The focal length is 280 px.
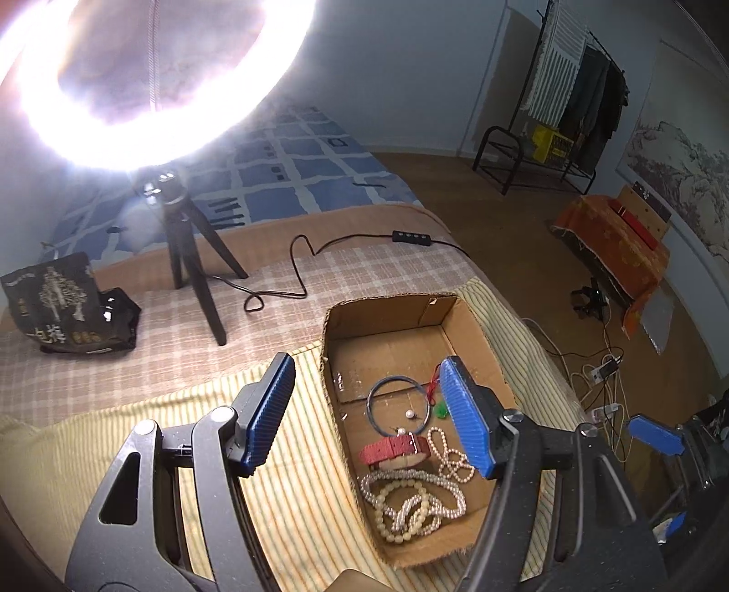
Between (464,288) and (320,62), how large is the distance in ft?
4.697

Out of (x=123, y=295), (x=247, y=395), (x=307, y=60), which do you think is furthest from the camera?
(x=307, y=60)

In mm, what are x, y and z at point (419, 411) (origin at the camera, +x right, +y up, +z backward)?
(59, -137, -283)

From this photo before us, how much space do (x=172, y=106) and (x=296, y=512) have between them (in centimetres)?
37.1

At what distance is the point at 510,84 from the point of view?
1501 millimetres

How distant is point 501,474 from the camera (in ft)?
0.189

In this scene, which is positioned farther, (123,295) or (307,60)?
(307,60)

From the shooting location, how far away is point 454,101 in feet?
5.085

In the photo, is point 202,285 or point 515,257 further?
point 515,257

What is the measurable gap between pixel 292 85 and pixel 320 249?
4.209 feet

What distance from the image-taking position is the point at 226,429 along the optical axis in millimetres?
66

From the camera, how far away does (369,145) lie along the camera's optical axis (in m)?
1.643

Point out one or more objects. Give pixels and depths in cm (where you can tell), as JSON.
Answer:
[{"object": "red watch strap", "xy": [394, 449], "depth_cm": 20.2}, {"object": "cardboard box", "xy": [475, 330], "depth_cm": 30.2}, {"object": "black bag", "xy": [69, 304]}, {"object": "dark bangle", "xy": [397, 404]}, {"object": "black tripod", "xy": [191, 255], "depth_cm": 25.4}]

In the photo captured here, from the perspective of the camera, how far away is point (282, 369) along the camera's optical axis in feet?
0.331

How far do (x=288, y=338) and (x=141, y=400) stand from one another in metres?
0.205

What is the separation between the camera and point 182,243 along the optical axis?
0.244 m

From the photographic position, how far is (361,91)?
4.384ft

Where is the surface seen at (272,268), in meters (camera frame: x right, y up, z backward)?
(-0.137, 0.027, -0.398)
